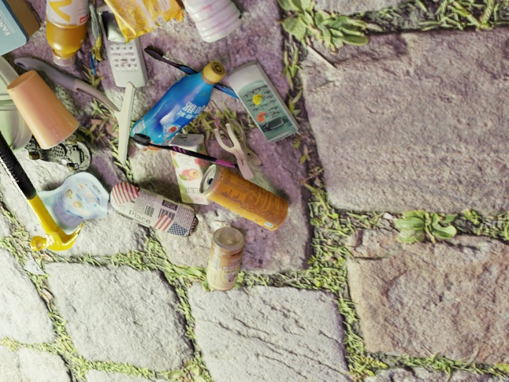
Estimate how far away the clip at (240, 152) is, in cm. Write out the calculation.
Opposite edges: (215, 129), (253, 177)
True size across the line of sight ≈ 10.1 cm
Size in pixels = √((253 − 215)² + (177 − 129)²) = 61 px
Focal length ≈ 720 px
Depth = focal length × true size ÷ size in pixels = 720 × 10.1 ÷ 61 = 119.2 cm
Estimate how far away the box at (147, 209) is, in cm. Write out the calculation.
Opposite edges: (110, 193), (195, 226)
True size across the line of sight ≈ 16.4 cm
Size in pixels = √((195 − 110)² + (226 − 193)²) = 91 px
Depth = focal length × true size ÷ size in pixels = 720 × 16.4 ÷ 91 = 129.8 cm
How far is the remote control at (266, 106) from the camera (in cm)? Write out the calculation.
Opposite edges: (238, 66), (289, 136)
True size across the line of sight ≈ 13.5 cm
Size in pixels = √((289 − 238)² + (136 − 66)²) = 87 px
Depth = focal length × true size ÷ size in pixels = 720 × 13.5 ÷ 87 = 111.7 cm
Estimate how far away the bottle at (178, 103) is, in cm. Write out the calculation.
Opposite edges: (135, 139), (215, 61)
True size across the line of sight ≈ 18.0 cm
Size in pixels = √((215 − 135)² + (139 − 61)²) = 112 px
Depth = focal length × true size ÷ size in pixels = 720 × 18.0 ÷ 112 = 115.7 cm
